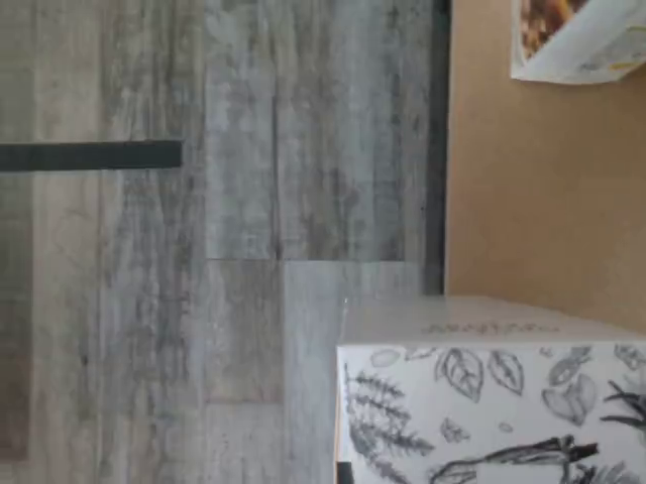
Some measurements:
**Say whether the spot at pixel <370, 137> is located less than 200 mm from the camera that shot this. Reply YES or NO.**
NO

**Compute the depth of the spot at pixel <41, 87> in camera coordinates. (Unit: mm)**
417

**what is distance of the spot at pixel <348, 123> to the camera
(Unit: mm)**
411

**What depth would a depth sensor at the camera report for the spot at pixel <374, 198> in mm?**
411

**Can you tell how far the spot at pixel <179, 222> is from the camera in mm?**
413

**What distance separates the spot at pixel <234, 200> from the camera in mm?**
412

